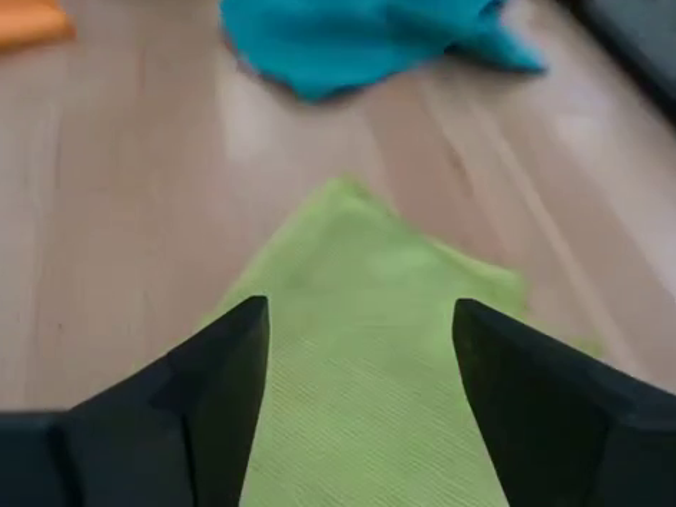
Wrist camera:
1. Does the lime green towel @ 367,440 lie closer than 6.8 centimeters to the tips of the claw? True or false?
false
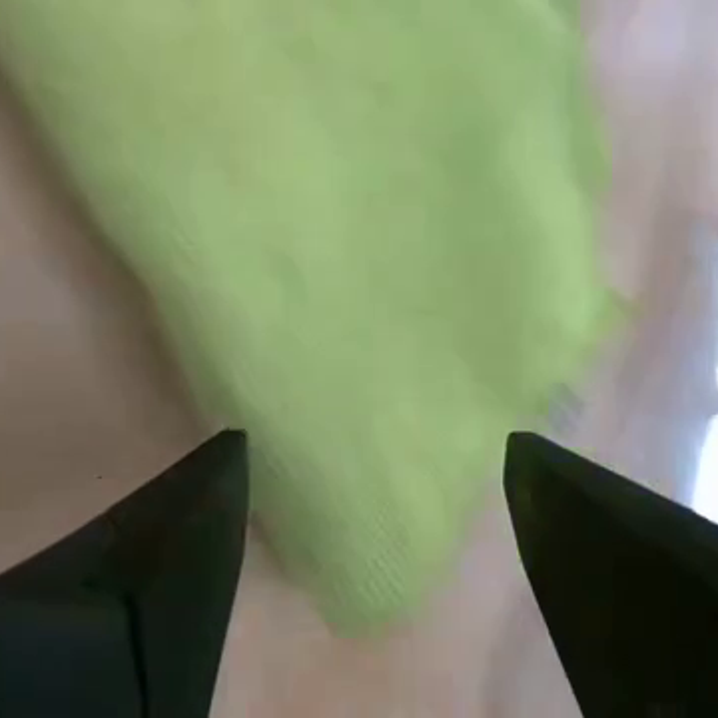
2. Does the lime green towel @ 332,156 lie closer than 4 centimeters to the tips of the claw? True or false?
false
